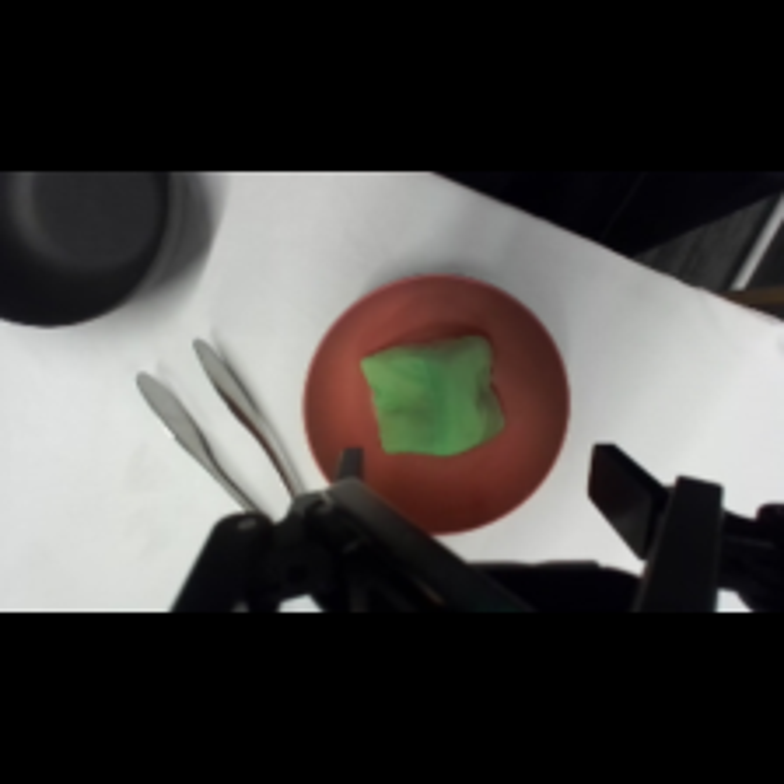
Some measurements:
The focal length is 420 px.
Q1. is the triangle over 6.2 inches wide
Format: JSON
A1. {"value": false}

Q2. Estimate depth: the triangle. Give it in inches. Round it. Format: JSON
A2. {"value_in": 12}

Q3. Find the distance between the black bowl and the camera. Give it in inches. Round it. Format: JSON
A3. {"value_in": 12}

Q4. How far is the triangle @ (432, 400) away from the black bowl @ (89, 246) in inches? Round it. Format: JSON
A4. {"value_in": 11}

